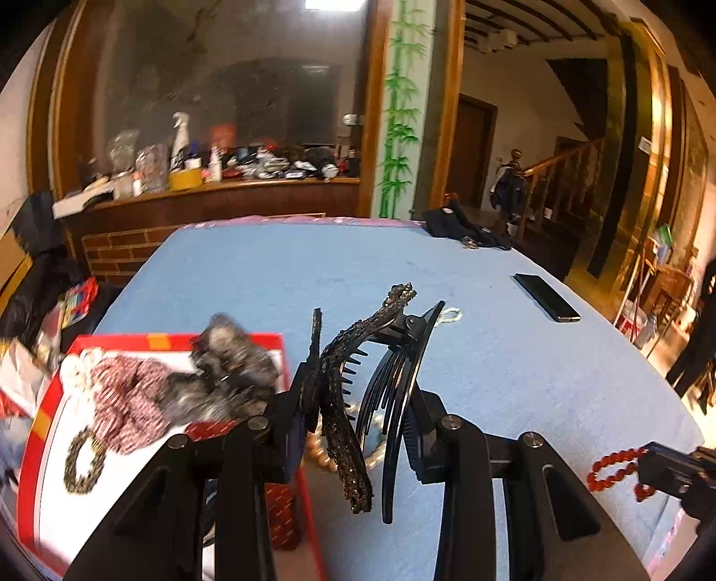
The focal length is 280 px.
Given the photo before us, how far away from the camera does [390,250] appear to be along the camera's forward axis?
0.55m

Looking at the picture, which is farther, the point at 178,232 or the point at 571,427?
the point at 178,232

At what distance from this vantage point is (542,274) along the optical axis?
0.55 m

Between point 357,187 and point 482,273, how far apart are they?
0.49 metres

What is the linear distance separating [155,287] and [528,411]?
53.5 cm

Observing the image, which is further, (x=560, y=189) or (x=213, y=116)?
(x=560, y=189)

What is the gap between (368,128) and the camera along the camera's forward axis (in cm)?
70.6

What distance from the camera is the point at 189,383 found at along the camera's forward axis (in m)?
0.17

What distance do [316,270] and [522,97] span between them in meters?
5.62

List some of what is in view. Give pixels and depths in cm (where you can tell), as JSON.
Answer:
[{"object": "big black hair clip", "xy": [394, 371], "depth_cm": 10.7}, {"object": "checked scrunchie", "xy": [130, 402], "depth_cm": 14.8}, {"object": "blue tablecloth", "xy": [514, 371], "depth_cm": 28.4}, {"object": "red box", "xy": [31, 452]}, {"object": "dark bead bracelet", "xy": [83, 465]}]

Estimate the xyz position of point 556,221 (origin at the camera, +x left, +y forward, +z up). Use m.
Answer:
(-2.355, 2.511, 0.912)

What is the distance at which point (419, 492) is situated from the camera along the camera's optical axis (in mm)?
167

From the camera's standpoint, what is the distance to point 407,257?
52.6 cm

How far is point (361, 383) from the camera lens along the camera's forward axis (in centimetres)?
25.9

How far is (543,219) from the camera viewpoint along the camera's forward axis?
2.63m

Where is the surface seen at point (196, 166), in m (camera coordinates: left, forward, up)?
(0.510, 0.697, 0.427)

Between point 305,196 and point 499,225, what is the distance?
9.340 ft

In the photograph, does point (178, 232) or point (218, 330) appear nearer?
point (218, 330)
